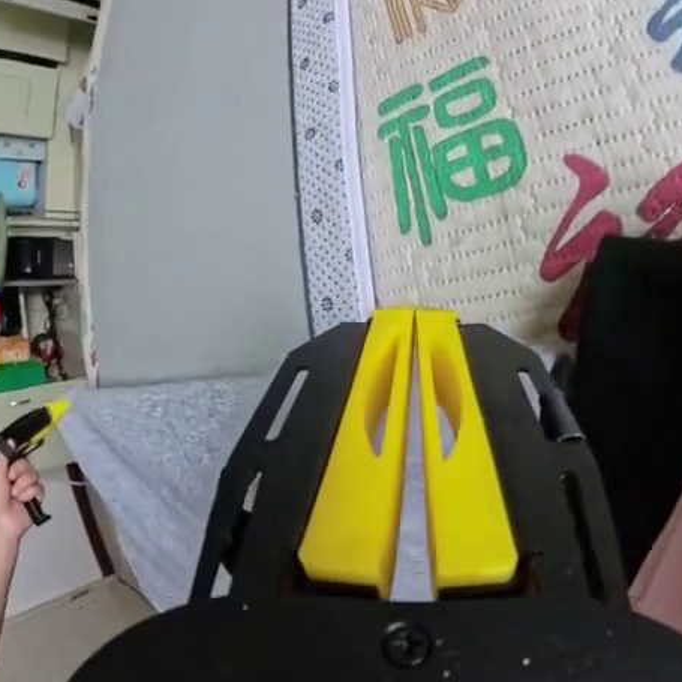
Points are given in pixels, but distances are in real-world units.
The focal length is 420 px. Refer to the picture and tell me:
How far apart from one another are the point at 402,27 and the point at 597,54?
12.0 cm

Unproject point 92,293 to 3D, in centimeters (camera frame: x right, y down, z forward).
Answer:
(-32.5, -5.8, 50.3)

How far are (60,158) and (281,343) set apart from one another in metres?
2.108

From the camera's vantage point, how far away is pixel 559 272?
177mm

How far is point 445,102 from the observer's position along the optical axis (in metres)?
0.201

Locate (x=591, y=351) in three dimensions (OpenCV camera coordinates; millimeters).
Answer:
(92, 5, 137)

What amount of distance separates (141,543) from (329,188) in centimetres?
50.1

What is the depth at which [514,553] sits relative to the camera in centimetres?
5.8

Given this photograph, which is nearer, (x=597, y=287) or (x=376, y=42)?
(x=597, y=287)

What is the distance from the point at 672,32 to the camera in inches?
4.64

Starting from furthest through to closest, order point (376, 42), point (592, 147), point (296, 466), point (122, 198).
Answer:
point (122, 198)
point (376, 42)
point (592, 147)
point (296, 466)

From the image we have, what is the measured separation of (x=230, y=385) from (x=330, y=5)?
0.933 ft

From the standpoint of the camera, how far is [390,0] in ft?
0.699

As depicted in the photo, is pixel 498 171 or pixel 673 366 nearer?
pixel 673 366

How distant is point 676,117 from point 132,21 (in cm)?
62.2

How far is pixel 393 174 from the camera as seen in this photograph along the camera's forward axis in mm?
228

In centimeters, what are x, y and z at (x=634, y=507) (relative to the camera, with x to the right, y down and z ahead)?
(10.5, 6.3, 12.3)

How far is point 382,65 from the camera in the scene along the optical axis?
22.3 centimetres

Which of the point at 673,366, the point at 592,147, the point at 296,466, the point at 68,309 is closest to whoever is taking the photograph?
the point at 296,466

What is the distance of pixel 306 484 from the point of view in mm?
73

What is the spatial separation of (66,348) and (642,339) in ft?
8.013

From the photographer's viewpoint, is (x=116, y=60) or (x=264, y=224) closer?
(x=264, y=224)

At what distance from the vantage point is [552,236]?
0.581ft
